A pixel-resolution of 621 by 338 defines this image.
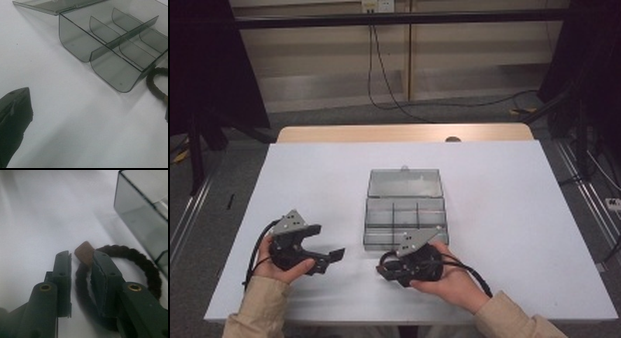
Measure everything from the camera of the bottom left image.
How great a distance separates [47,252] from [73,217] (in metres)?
0.046

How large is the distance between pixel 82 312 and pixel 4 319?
0.060 meters

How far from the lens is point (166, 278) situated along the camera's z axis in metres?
0.113

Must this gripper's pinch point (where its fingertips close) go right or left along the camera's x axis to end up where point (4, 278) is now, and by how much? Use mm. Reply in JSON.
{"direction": "left", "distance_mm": 62}

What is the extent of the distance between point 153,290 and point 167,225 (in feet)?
0.150

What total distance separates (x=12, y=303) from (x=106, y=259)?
0.077 metres

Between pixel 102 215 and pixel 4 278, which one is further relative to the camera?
pixel 102 215

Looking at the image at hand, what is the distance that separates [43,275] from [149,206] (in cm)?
8.8

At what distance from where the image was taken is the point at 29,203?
0.167 metres

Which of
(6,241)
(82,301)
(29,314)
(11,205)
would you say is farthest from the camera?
(11,205)

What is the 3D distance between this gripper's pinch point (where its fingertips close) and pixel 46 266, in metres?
0.029

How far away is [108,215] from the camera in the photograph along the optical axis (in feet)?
0.489

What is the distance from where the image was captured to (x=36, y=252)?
0.131 meters

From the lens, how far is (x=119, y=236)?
136 mm

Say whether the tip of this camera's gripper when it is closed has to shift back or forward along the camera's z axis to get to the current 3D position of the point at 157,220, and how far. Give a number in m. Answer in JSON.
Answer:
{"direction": "back", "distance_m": 0.021}

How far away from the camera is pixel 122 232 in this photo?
0.137 metres

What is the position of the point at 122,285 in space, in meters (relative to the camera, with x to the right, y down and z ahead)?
(0.016, 0.014, 0.069)

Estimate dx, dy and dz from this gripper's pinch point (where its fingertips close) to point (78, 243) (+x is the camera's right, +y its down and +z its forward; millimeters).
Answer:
(-1, -15, 21)

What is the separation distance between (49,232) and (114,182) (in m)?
0.095

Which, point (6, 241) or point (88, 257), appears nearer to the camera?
point (88, 257)

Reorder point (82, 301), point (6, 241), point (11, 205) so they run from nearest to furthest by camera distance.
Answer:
point (82, 301) < point (6, 241) < point (11, 205)

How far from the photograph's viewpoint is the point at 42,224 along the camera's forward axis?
148mm

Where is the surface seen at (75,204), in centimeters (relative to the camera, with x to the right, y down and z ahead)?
(-0.9, -5.3, 16.1)

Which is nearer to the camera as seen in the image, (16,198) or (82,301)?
(82,301)

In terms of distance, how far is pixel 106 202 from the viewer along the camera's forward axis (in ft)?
0.521

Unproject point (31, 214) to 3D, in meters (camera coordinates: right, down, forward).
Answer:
(-0.056, -0.042, 0.157)

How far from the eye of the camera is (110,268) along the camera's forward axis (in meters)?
0.076
